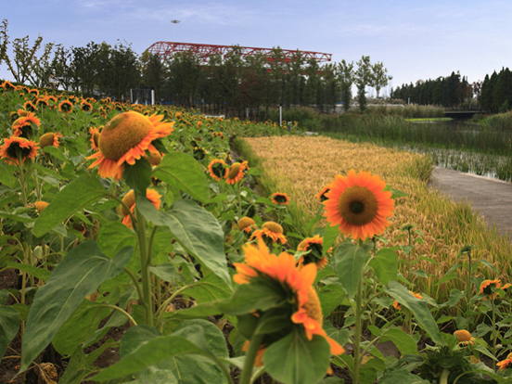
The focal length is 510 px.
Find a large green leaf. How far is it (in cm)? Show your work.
Position in the image: (67, 293)
Endpoints: (20, 371), (125, 247)
Apparent size = √((125 - 20)² + (371 - 247)²) = 162 px
Physical size ≈ 25.6 cm
Depth = focal length · physical size / apparent size = 510 · 25.6 / 162 = 80.6 cm
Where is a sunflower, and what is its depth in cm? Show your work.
Position in the image: (289, 284)
Endpoints: (246, 244), (344, 351)
Apparent size = √((344 - 246)² + (351 - 244)²) = 145 px
Physical size ≈ 16.7 cm
Depth = focal length · physical size / apparent size = 510 · 16.7 / 145 = 58.7 cm
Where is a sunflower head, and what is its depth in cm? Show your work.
Position in the image: (359, 204)
Endpoints: (331, 183), (386, 226)
Apparent size = √((386 - 331)² + (226 - 183)²) = 70 px
Physical size ≈ 16.9 cm
Depth = focal length · physical size / apparent size = 510 · 16.9 / 70 = 123.1 cm
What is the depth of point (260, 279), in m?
0.592
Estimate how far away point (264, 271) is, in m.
0.592
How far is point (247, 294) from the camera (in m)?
0.579
